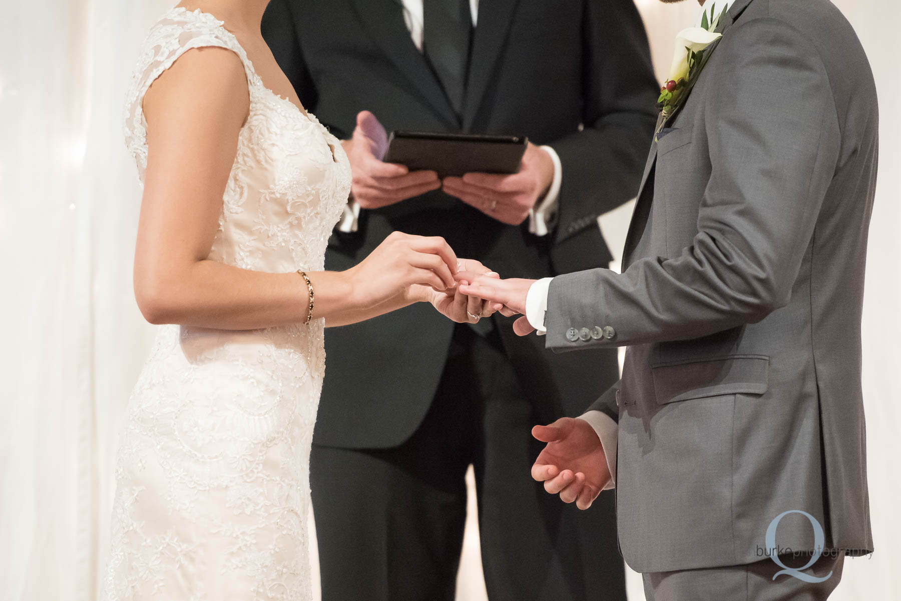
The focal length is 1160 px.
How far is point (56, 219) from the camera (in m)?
2.06
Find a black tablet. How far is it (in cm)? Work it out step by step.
Location: (456, 153)
Edge pixels: (389, 149), (521, 155)
Size in the image = √((521 − 389)² + (155 − 149)²) = 132 px
Real size ≈ 20.0 cm
Depth = focal length × real size ÷ size in the image = 1160 × 20.0 ÷ 132 = 175.8 cm
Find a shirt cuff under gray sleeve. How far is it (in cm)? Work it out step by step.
Location: (606, 439)
Edge pixels: (597, 411), (615, 486)
Size in the image = √((615 − 597)² + (486 − 411)²) = 77 px
Real size ≈ 9.6 cm
Depth = focal length × real size ÷ size in the image = 1160 × 9.6 ÷ 77 = 144.6 cm
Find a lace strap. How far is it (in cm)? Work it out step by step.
Location: (165, 56)
Edge pixels: (125, 142), (210, 14)
Size in the image = √((210 − 125)² + (142 − 14)²) = 154 px
Real size ≈ 16.9 cm
Depth = focal length × real size ÷ size in the image = 1160 × 16.9 ÷ 154 = 127.3 cm
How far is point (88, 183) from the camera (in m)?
2.05
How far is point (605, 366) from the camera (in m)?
1.95
